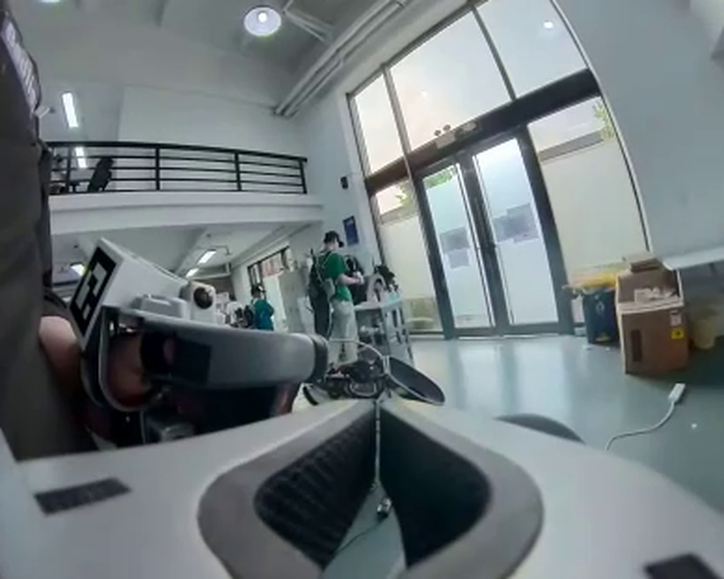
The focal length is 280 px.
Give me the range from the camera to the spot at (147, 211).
124.7 in.
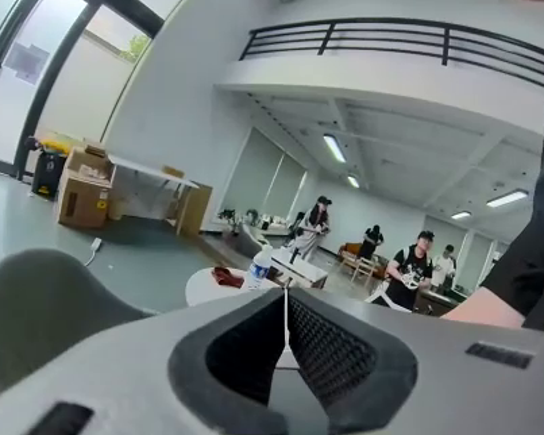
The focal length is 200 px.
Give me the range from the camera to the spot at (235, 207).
185.0 in.
